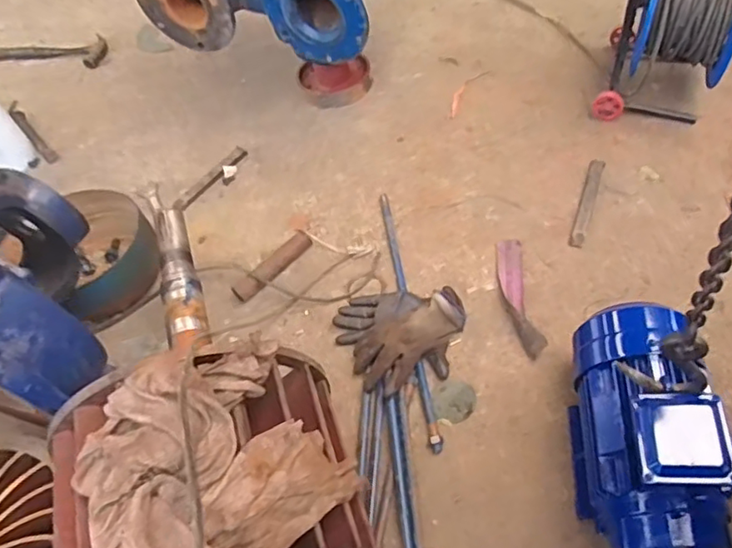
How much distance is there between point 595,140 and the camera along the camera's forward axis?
121.3cm

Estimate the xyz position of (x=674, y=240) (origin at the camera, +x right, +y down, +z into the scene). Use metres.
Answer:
(0.608, -0.066, 1.051)

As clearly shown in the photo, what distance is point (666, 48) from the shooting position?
1.130 metres

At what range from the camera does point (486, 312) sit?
1.022 metres

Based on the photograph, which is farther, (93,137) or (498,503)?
(93,137)

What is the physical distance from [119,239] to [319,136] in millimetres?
470

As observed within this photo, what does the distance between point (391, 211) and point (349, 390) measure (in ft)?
1.297

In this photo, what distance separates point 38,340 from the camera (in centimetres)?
82.0

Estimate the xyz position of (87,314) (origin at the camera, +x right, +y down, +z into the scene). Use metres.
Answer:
(-0.477, 0.074, 1.119)

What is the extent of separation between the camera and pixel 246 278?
3.779 ft

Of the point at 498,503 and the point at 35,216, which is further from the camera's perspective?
the point at 35,216

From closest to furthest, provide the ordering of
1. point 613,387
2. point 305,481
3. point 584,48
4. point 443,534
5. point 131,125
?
point 305,481 < point 613,387 < point 443,534 < point 584,48 < point 131,125

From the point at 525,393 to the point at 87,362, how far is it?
656mm

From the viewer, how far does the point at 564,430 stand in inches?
34.58

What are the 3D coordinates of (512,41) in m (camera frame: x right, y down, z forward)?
(0.387, -0.600, 1.464)

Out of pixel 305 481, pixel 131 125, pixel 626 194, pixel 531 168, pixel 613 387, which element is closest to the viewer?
pixel 305 481

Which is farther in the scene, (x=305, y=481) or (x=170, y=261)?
(x=170, y=261)

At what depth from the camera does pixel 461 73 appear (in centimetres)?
143.9

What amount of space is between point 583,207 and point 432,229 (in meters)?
0.307

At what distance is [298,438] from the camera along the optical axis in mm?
669

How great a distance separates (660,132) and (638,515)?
836 mm

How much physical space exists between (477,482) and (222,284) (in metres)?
0.618

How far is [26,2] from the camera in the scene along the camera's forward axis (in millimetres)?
2031
